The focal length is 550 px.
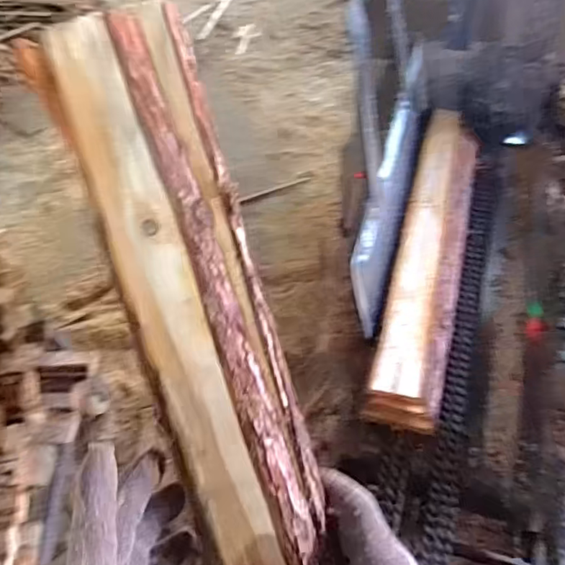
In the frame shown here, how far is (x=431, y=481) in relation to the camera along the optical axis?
63.7 centimetres

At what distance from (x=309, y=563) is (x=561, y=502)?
15.03 inches

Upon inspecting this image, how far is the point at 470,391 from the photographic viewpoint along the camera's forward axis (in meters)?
0.697

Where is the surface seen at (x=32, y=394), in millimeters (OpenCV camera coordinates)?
(-603, 271, 1359)

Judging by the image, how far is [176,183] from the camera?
0.357 m

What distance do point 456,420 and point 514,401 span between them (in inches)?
2.95

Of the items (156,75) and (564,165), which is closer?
(156,75)

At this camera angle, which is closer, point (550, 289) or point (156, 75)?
point (156, 75)

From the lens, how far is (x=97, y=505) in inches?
12.57

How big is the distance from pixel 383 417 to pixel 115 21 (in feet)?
1.587

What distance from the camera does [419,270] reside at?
71.9 cm

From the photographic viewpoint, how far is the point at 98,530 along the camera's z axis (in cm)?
31.3

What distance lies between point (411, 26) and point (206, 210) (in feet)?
2.480

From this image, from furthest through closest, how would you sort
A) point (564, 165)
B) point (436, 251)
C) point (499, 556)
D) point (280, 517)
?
point (564, 165) → point (436, 251) → point (499, 556) → point (280, 517)

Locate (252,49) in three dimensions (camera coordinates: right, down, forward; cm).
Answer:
(-13.8, -113.4, 264.2)

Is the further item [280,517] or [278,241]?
[278,241]

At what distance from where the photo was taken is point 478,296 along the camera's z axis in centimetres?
77.8

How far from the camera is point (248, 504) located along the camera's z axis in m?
0.362

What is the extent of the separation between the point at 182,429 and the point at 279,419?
64mm

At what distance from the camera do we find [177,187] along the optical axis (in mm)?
357

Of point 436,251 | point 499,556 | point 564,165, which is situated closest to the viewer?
point 499,556

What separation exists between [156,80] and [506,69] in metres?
0.626

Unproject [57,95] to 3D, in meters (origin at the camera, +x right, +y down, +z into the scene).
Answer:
(-0.148, -0.125, 0.366)
